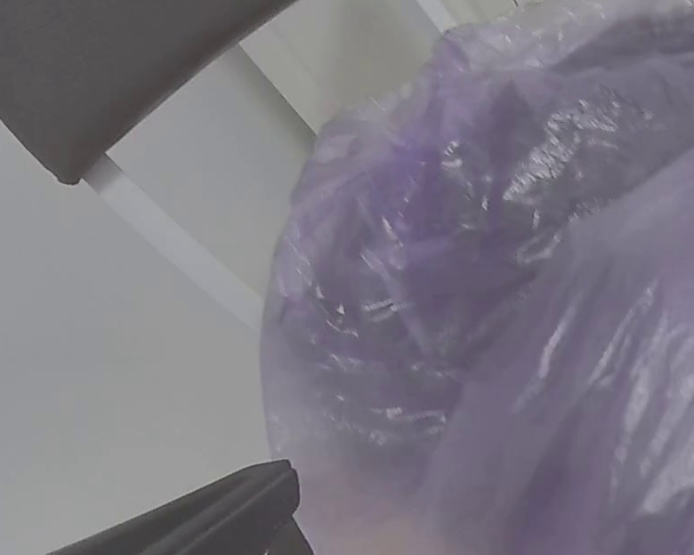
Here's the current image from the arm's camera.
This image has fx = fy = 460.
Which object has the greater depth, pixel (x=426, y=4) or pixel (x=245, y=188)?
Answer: pixel (x=245, y=188)
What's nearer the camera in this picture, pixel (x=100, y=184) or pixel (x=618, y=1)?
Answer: pixel (x=618, y=1)
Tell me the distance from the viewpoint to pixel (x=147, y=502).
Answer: 64.1 centimetres
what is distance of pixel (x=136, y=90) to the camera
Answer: 31.5 centimetres
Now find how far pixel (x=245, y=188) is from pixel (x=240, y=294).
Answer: 59.8 centimetres
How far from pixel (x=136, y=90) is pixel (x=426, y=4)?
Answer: 29.1 centimetres
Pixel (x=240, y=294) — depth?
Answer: 38.1 centimetres
